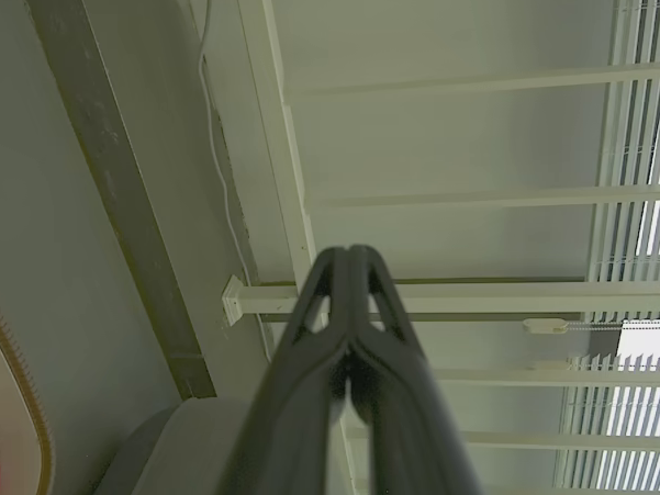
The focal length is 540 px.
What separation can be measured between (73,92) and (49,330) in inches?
11.80

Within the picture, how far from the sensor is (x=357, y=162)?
1075mm

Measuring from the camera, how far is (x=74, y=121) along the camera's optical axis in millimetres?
694

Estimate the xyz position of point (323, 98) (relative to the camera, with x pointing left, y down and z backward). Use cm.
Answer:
(1.0, -21.9, -78.0)

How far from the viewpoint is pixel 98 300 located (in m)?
0.747

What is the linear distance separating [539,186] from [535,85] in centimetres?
37.4

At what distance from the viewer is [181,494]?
0.622 meters

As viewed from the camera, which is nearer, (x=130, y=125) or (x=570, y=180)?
(x=130, y=125)

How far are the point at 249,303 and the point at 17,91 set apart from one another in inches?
21.41

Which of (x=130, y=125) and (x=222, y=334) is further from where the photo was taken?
(x=222, y=334)

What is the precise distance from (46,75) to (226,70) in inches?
15.42

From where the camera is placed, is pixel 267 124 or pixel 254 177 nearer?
pixel 267 124

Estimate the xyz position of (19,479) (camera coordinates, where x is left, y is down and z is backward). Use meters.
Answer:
(0.264, 0.197, -0.452)

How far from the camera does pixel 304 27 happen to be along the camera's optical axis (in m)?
0.944

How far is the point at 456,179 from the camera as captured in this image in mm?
1068

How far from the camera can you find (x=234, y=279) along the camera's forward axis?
1042 millimetres

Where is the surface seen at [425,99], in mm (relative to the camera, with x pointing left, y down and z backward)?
(-176, -274, -987)

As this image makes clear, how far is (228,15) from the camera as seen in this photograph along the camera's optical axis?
36.66 inches

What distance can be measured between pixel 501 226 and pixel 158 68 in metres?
0.719

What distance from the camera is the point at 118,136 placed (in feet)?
2.301

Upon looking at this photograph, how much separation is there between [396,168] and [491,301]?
0.322m
